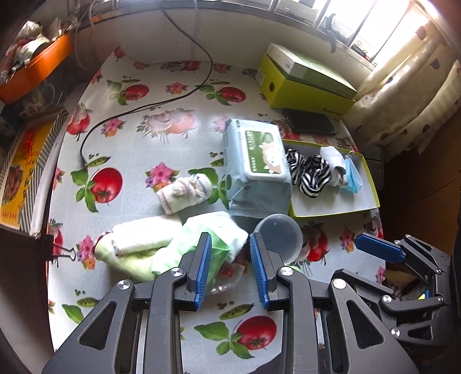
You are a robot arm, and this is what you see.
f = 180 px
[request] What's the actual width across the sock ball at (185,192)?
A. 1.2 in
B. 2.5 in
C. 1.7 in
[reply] C.
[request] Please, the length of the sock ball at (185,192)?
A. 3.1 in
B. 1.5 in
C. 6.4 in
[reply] A.
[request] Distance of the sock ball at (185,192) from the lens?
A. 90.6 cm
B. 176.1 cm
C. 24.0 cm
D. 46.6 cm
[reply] C.
